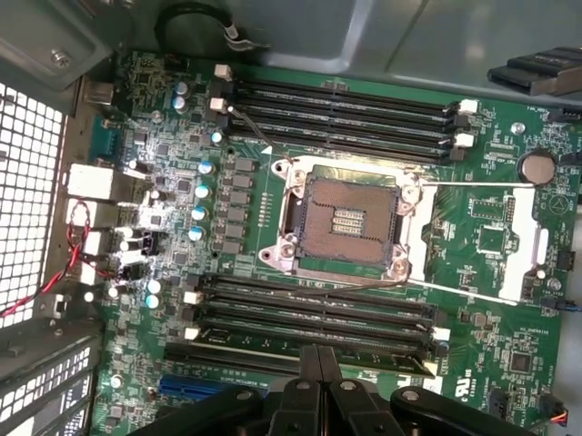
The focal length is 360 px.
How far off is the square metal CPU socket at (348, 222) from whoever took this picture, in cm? Somewhere near 22.7 centimetres.
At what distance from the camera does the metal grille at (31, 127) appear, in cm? Looks like 17.2 centimetres.
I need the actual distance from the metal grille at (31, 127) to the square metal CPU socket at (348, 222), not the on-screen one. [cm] Somewhere around 17.8 centimetres.
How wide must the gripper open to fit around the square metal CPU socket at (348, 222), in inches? I'd say 2.3 inches.
